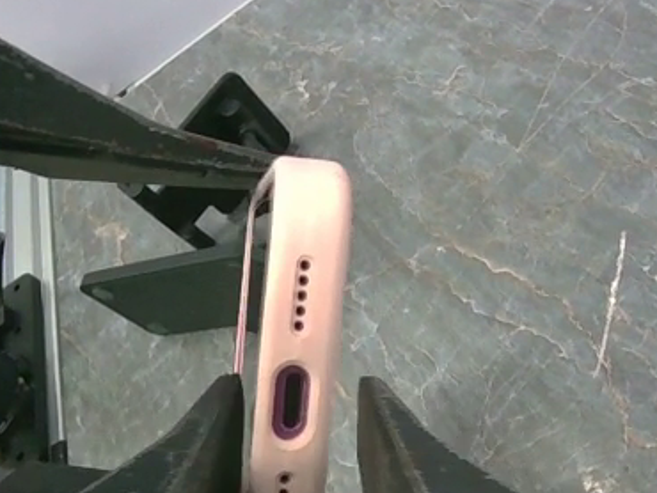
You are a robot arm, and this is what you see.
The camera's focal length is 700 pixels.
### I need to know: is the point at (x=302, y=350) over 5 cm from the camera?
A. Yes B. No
A.

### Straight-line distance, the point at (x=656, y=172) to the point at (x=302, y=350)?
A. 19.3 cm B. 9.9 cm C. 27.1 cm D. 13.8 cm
C.

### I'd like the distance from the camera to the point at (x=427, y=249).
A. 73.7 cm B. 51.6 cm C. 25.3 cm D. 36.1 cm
D.

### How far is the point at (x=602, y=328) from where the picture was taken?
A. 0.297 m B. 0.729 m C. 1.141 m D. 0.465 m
A.

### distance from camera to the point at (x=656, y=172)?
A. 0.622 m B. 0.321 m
B.

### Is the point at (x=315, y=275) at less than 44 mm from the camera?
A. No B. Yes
A.

